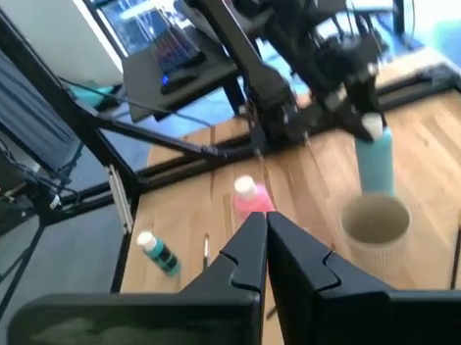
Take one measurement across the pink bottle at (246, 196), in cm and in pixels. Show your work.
Real size ≈ 4.8 cm
Edges: (233, 201), (266, 190)
Size in pixels = √((266 − 233)² + (201 − 190)²) = 35 px
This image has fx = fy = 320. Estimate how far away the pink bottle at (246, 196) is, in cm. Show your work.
Depth = focal length × real size ÷ size in pixels = 320 × 4.8 ÷ 35 = 43.9 cm
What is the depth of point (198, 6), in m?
0.569
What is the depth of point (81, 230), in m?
2.094
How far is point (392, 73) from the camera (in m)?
0.732
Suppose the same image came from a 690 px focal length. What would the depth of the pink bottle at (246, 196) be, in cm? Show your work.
Depth = focal length × real size ÷ size in pixels = 690 × 4.8 ÷ 35 = 94.6 cm
